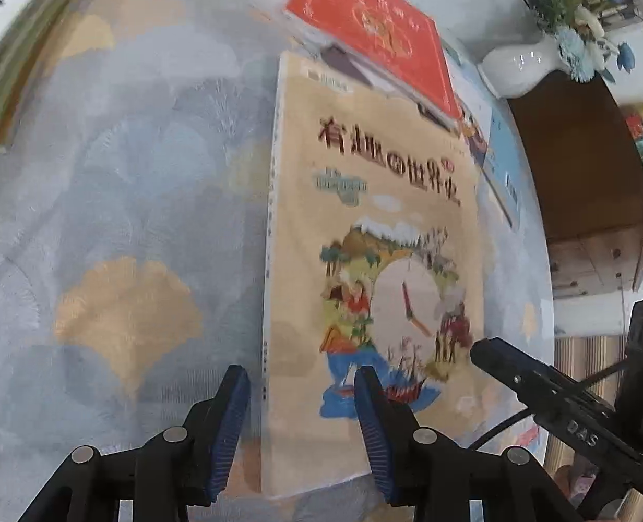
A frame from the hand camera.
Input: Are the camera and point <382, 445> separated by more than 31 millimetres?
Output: yes
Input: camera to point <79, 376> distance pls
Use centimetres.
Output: 8.7 centimetres
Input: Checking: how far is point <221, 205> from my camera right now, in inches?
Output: 5.2 inches
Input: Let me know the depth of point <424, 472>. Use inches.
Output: 2.4 inches
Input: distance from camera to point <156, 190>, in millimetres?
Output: 117 millimetres
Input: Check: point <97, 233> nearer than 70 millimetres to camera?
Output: no
